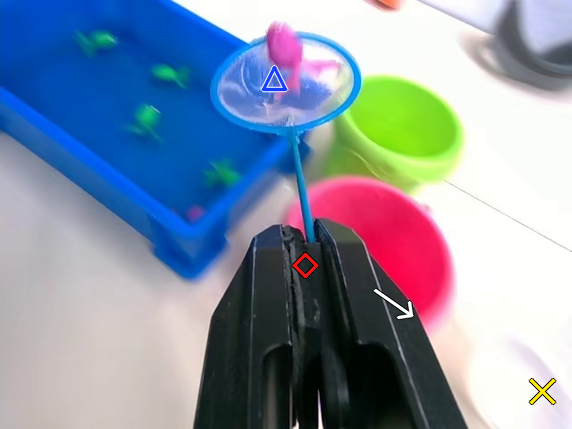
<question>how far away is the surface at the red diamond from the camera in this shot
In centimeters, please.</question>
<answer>7.3 centimeters.</answer>
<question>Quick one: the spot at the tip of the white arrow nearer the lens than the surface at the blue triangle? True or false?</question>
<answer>True.</answer>
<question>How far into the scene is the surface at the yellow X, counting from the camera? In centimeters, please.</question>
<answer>27.6 centimeters.</answer>
